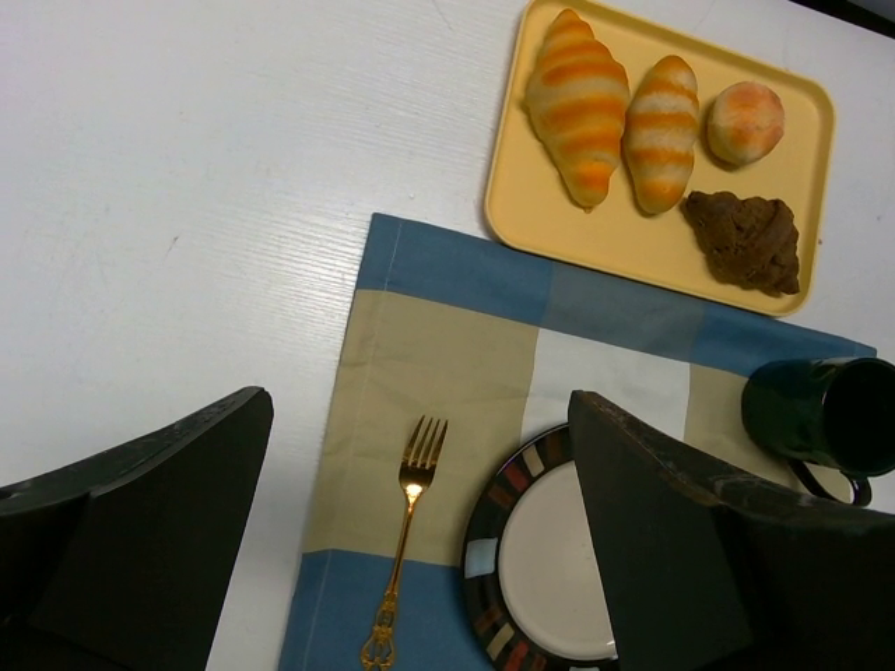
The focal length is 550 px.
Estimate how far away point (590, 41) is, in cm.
42.1
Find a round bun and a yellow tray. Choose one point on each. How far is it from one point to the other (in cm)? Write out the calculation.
Round bun: at (744, 122), depth ~ 45.0 cm
Yellow tray: at (520, 196), depth ~ 44.5 cm
Offset across the image ~ 19.7 cm
Depth offset = 45.0 - 44.5 = 0.5 cm
Straight-line distance = sqrt(offset across the image**2 + depth offset**2) = sqrt(19.7**2 + 0.5**2) = 19.7 cm
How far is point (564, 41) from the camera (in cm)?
42.2
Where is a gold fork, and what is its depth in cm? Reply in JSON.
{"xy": [402, 537], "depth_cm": 41.4}
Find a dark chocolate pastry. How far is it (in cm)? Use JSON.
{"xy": [744, 238], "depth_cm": 44.4}
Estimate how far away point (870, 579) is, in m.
0.05
